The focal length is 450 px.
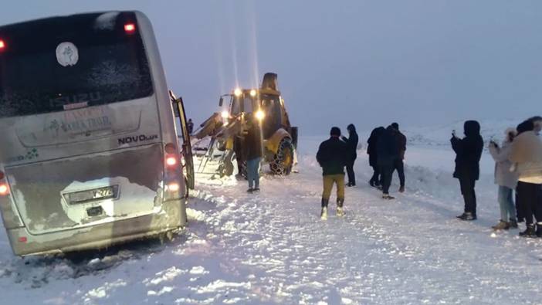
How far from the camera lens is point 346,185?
45.4 ft

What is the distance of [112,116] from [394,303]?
161 inches

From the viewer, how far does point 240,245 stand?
6660 millimetres

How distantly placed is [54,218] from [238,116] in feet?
27.7

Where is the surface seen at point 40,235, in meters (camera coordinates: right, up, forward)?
(-2.94, -1.06, 5.70)

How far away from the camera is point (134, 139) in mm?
5863

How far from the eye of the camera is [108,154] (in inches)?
228

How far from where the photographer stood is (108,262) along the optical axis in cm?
612

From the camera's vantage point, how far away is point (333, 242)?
7023mm

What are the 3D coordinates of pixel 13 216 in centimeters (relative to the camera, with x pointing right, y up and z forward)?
(-324, -81, 562)

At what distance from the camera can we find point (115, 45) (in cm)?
584

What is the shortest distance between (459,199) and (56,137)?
424 inches

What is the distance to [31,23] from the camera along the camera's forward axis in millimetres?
5680

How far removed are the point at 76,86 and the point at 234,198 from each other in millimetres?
5547

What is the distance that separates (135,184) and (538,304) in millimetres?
4901

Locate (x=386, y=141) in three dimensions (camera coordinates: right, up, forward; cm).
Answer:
(291, 27, 1126)

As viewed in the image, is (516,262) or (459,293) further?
(516,262)

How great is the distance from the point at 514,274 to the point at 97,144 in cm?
553

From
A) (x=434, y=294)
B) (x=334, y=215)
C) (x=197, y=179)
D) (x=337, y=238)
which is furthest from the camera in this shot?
(x=197, y=179)

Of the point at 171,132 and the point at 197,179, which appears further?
the point at 197,179

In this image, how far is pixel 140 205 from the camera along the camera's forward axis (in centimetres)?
597

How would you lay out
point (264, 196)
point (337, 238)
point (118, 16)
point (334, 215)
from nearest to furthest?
point (118, 16) < point (337, 238) < point (334, 215) < point (264, 196)

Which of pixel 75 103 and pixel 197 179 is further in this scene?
pixel 197 179
